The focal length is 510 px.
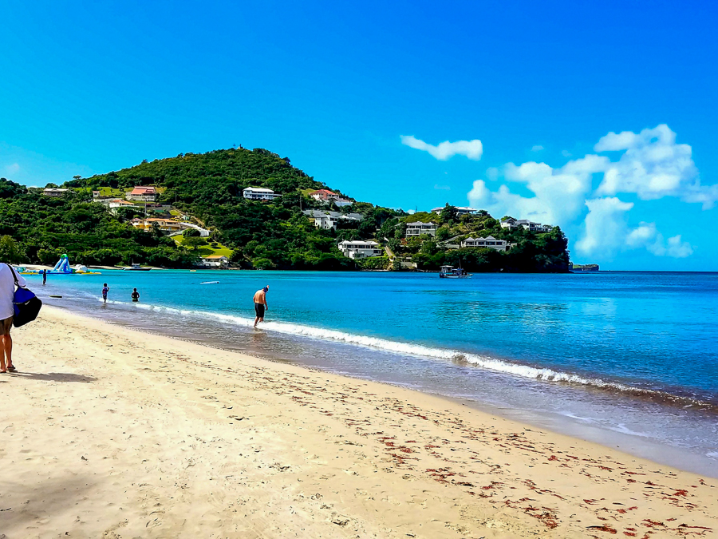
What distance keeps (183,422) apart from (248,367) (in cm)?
543

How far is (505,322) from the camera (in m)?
26.9

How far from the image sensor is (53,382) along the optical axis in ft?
28.3

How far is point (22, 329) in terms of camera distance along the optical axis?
15.6 meters

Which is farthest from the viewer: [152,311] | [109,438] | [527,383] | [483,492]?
[152,311]

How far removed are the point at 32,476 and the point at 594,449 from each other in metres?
6.73

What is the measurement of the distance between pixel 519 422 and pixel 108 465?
6.22 metres

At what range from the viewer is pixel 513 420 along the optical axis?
341 inches

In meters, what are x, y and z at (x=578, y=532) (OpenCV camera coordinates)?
(1.87, 2.23, 4.23)

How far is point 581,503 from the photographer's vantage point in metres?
4.91

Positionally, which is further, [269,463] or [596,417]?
[596,417]

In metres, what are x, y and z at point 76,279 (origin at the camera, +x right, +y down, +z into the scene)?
(-38.96, 1.49, 74.55)

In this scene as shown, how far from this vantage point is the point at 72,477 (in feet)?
15.9

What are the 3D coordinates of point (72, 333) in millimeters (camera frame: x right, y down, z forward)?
(-8551, 1931, 16143)

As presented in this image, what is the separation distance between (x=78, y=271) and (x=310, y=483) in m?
89.2

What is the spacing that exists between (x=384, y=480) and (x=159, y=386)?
5.34 metres

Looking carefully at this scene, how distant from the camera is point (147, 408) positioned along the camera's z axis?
7482 mm

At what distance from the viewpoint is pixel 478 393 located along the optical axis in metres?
10.9

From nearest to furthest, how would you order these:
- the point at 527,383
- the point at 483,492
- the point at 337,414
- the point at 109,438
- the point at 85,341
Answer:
the point at 483,492 → the point at 109,438 → the point at 337,414 → the point at 527,383 → the point at 85,341

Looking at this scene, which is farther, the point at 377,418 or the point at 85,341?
the point at 85,341

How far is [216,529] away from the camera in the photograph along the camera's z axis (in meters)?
3.99

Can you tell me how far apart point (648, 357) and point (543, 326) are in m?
8.33

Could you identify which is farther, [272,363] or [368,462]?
[272,363]
